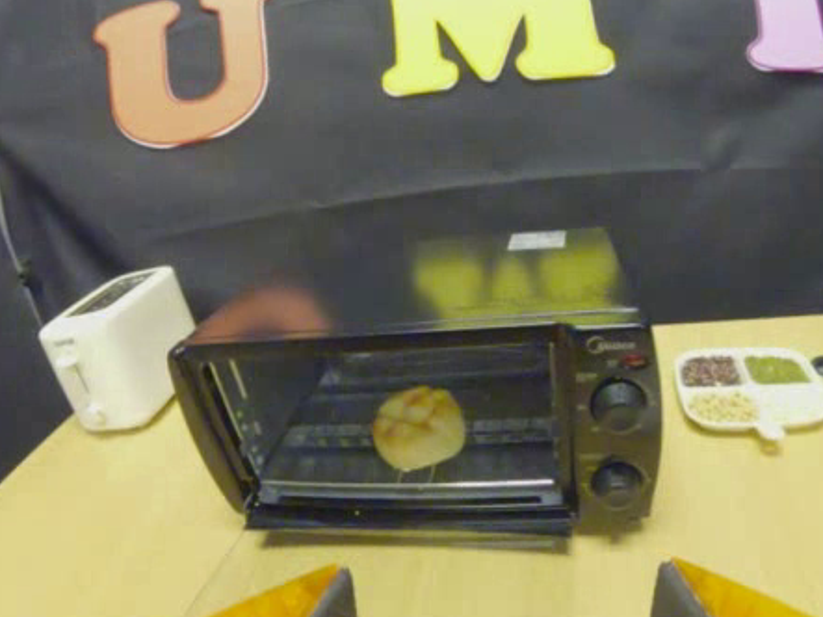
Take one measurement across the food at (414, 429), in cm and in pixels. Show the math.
True size: about 7.9 cm
Edges: (375, 449), (460, 407)
Size in pixels = sqrt((460 - 375)^2 + (449 - 407)^2) = 95 px
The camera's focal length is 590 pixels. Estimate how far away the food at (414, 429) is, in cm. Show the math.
Depth = focal length * true size / size in pixels = 590 * 7.9 / 95 = 49.1 cm
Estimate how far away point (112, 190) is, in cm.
78.1
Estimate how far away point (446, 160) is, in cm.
83.5
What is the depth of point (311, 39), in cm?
74.6
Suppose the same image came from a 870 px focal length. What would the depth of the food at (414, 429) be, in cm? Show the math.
Depth = focal length * true size / size in pixels = 870 * 7.9 / 95 = 72.3 cm
